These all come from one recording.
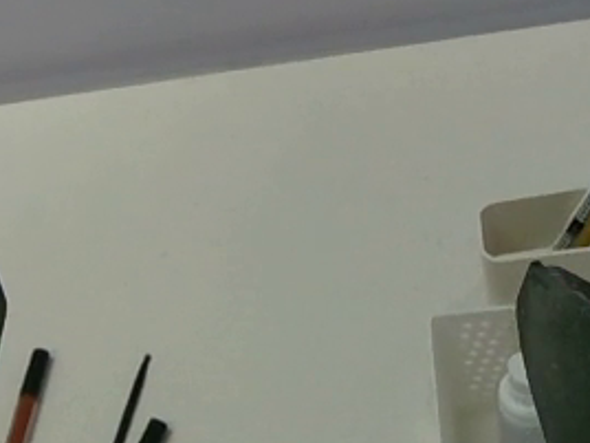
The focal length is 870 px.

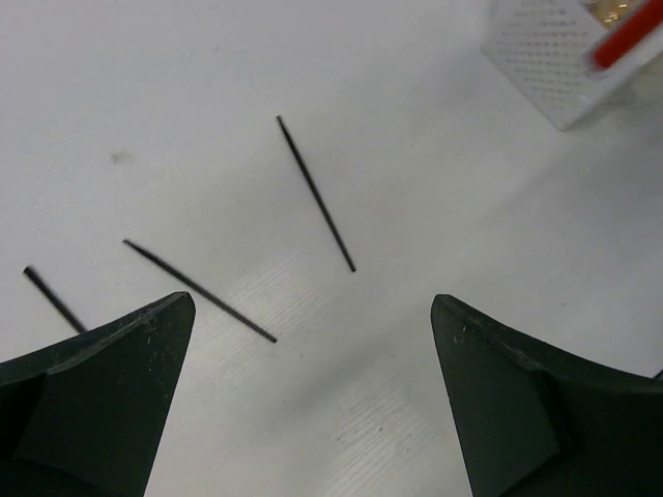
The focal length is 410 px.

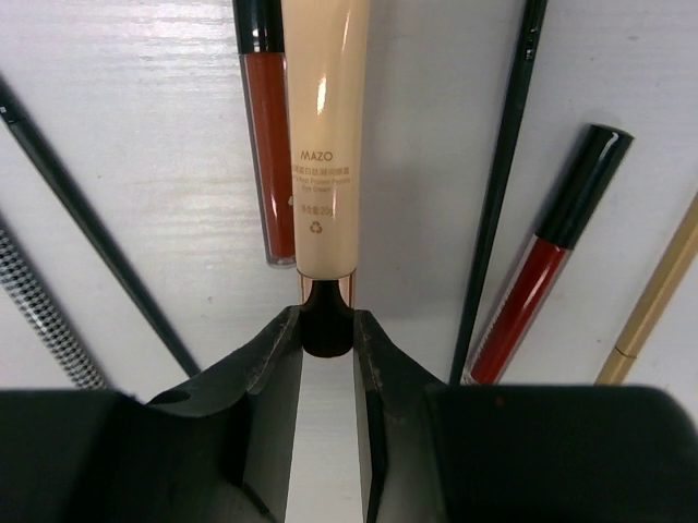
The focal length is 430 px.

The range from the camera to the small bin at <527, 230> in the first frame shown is 48.5 centimetres.
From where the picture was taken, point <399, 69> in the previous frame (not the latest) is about 38.9 centimetres away.
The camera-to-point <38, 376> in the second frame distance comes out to 7.3 centimetres.
